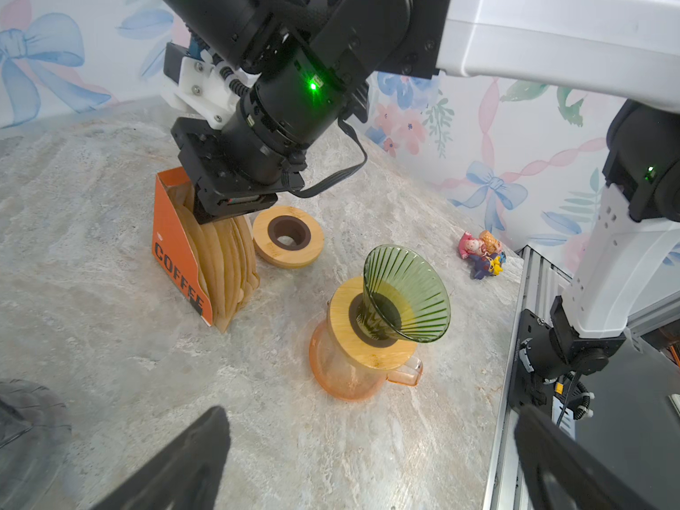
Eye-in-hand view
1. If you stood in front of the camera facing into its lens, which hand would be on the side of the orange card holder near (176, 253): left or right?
right
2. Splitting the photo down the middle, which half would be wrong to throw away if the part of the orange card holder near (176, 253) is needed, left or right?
left
